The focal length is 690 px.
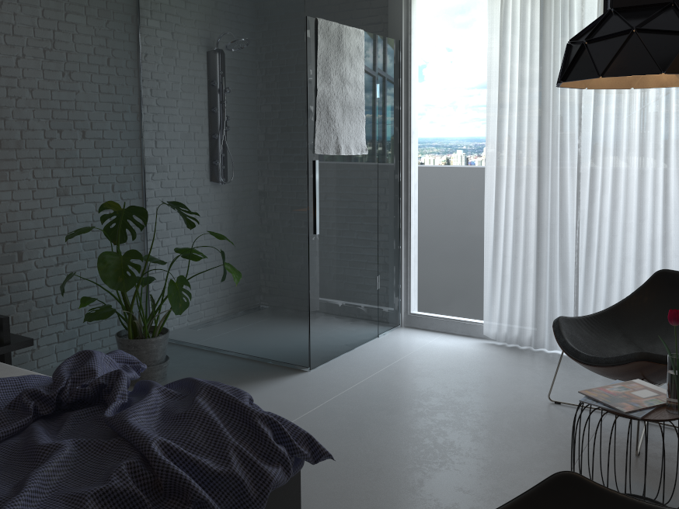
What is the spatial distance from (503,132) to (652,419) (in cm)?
253

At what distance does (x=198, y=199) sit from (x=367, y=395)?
1.71 meters

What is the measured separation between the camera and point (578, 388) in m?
3.88

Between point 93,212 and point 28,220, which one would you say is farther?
point 93,212

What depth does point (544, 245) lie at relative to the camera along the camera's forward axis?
447cm

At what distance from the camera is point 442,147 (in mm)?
4866

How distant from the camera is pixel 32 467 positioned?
1.80 metres

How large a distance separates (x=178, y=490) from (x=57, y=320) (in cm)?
290

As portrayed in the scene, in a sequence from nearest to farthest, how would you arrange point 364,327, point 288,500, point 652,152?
point 288,500
point 652,152
point 364,327

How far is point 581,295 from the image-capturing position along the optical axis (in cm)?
438

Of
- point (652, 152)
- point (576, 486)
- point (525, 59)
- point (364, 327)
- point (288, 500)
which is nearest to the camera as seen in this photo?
point (576, 486)

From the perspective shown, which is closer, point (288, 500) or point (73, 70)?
point (288, 500)

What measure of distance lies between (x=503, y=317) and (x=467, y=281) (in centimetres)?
38

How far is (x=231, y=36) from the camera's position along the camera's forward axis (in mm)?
4166

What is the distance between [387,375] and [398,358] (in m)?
0.34

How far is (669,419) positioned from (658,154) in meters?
2.16

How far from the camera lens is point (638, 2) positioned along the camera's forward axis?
2.19 metres

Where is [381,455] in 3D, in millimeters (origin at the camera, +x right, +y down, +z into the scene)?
(186, 880, 3085)

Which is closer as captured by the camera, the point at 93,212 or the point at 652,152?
the point at 652,152

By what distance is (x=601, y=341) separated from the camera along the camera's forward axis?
11.7 ft

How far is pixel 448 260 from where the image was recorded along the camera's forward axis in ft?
16.3

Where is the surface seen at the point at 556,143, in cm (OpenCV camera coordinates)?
(138, -70, 433)

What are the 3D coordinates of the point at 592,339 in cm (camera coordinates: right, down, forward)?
(130, 44, 358)
